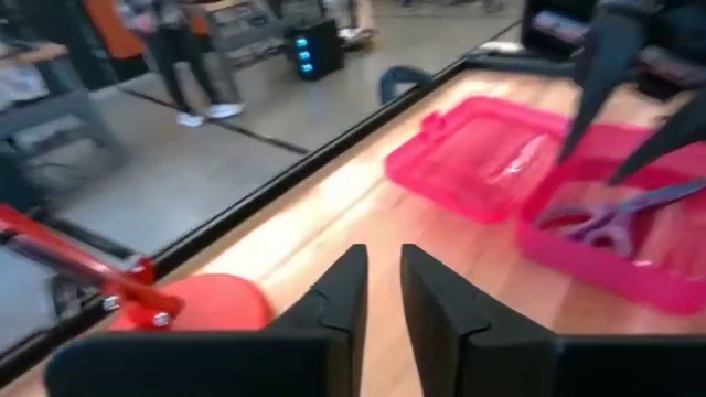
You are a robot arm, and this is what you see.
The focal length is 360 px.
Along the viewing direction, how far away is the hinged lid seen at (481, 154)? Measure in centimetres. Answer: About 46.2 cm.
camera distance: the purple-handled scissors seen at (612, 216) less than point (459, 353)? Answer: no
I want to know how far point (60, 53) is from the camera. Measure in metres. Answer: Depth: 2.069 m.
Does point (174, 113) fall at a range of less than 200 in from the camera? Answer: yes
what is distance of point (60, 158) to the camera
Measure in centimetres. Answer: Estimated at 252.4 cm.
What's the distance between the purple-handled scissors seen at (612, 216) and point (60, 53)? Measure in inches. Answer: About 109.2 in apart.
